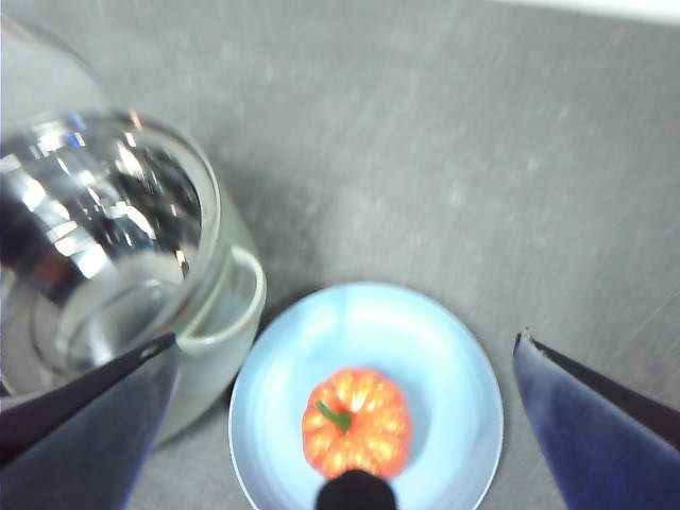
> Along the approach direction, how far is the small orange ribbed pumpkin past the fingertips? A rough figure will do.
14cm
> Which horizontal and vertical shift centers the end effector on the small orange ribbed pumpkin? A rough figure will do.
Right: 1cm / down: 15cm
